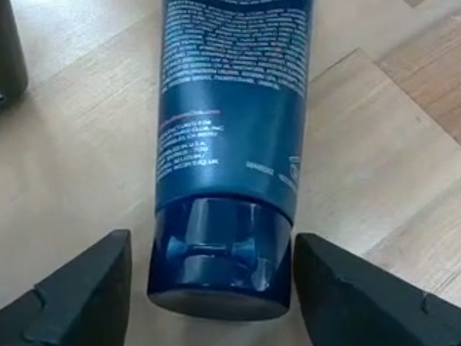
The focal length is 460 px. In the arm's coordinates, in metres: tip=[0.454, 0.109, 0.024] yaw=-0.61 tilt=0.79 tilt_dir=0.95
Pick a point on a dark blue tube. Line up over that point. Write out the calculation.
Dark blue tube: pixel (226, 133)
Going straight down, the gripper lands at: (212, 260)
Offset right in the picture ≈ 0.002 m
Offset up in the picture ≈ 0.020 m
Picture right, in the arm's axes = (cos(yaw), sin(yaw)) = (cos(-0.61), sin(-0.61)) = (0.820, -0.573)
Picture up, in the arm's axes = (-sin(yaw), cos(yaw)) = (0.573, 0.820)
Move = offset right × picture right + offset up × picture up = 0.002 × (0.820, -0.573) + 0.020 × (0.573, 0.820) = (0.013, 0.015) m
Target = tip + move = (0.454, 0.109) + (0.013, 0.015) = (0.467, 0.124) m
Length of the move = √(0.013² + 0.015²) = 0.01985 m
Lined up to begin with (within 0.02 m)? 0.01985 < 0.02, so yes
